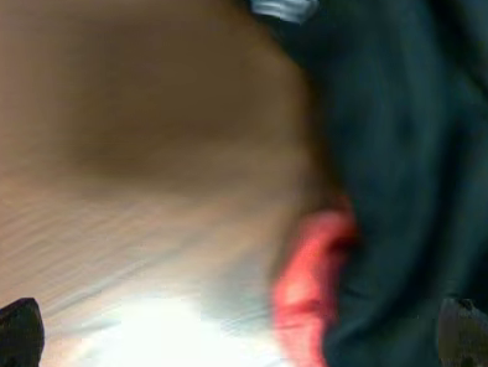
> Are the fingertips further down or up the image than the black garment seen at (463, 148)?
down
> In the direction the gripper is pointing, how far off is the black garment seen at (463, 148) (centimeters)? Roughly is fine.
11 centimetres
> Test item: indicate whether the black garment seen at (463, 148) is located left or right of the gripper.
right
